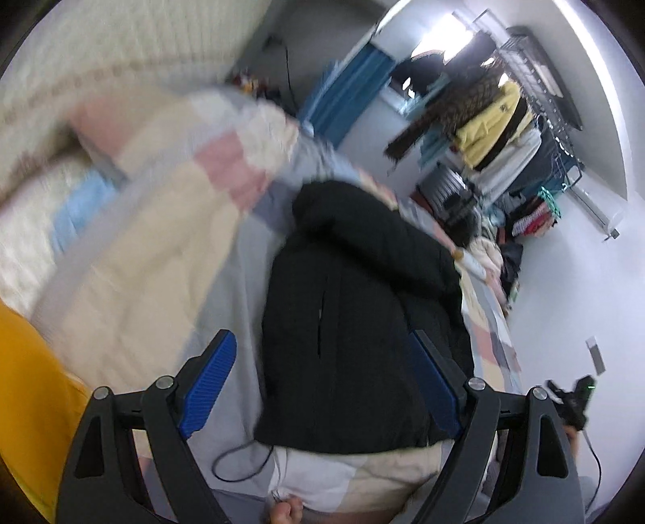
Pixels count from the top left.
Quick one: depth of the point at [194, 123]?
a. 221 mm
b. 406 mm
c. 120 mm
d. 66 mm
b
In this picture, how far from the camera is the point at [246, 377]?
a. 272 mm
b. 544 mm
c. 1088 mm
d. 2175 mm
a
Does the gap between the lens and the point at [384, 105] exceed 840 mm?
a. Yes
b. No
a
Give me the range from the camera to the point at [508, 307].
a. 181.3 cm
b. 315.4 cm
a
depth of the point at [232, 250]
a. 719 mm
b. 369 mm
b
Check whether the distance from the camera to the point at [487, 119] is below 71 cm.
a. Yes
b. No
b
